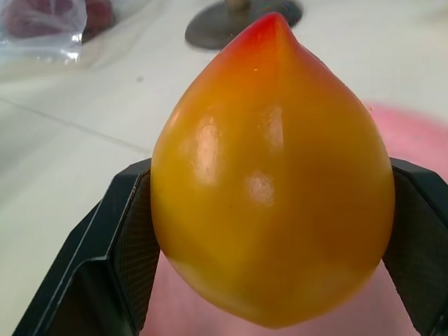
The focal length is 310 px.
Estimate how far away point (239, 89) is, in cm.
6.7
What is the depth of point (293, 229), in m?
0.062
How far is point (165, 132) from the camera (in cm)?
7.8
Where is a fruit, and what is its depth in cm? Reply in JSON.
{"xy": [272, 191], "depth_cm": 6.2}
